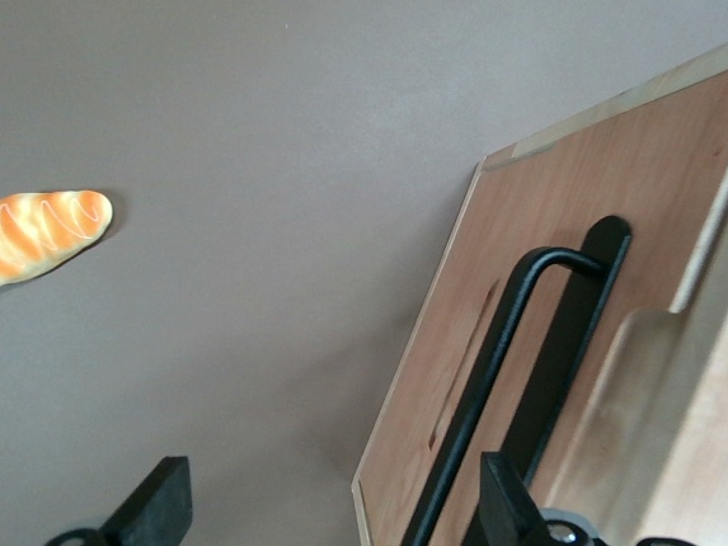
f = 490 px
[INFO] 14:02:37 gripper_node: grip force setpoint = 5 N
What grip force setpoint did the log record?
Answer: The log recorded a grip force setpoint of 5 N.
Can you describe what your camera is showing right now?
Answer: A plain grey surface fills much of the view, with a wooden panel carrying a black handle on the right. On the left edge is an orange and cream bread-shaped item with pale squiggles on top. Two dark gripper fingers show along the bottom.
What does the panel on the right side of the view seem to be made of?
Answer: Light brown wood
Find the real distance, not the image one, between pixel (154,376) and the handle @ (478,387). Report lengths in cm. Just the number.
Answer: 33.6
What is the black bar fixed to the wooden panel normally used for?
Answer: It is a handle, normally gripped to pull something open or move it.
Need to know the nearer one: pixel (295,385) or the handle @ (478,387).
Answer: handle @ (478,387)
